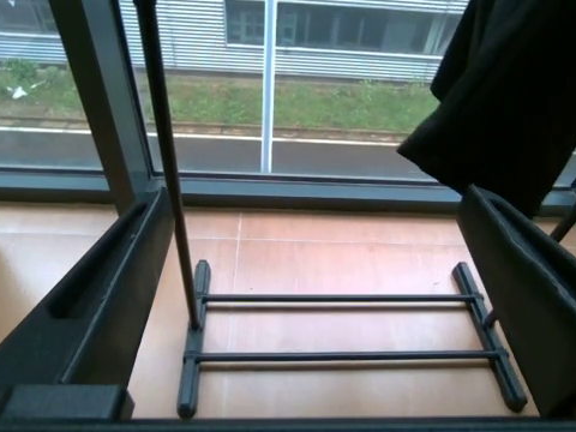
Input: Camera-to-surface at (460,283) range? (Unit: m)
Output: 1.14
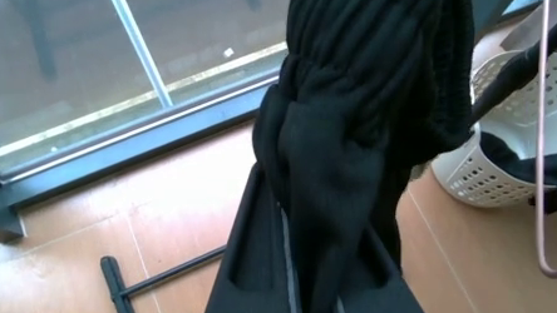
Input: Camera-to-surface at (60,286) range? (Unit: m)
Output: 1.17
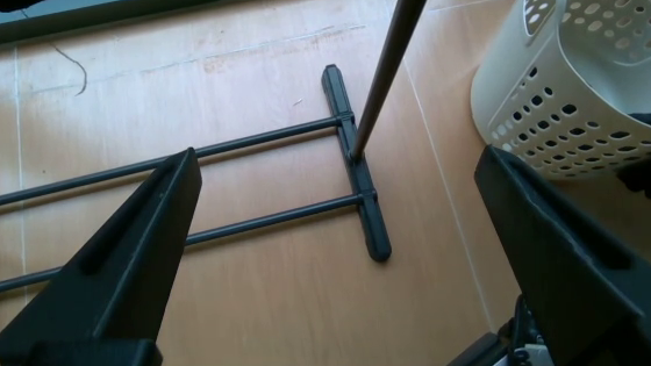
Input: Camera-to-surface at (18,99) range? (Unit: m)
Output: 0.77
